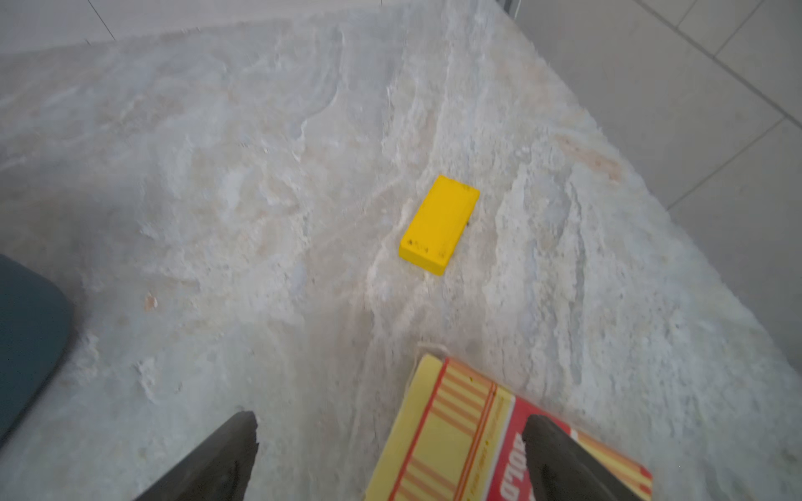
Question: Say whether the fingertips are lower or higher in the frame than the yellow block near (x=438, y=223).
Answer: Lower

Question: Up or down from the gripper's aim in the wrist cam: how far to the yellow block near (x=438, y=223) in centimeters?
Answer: Up: 3.0 cm

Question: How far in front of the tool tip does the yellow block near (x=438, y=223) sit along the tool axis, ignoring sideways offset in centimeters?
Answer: 10.6 cm

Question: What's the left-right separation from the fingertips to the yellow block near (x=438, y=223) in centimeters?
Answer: Right: 3.0 cm

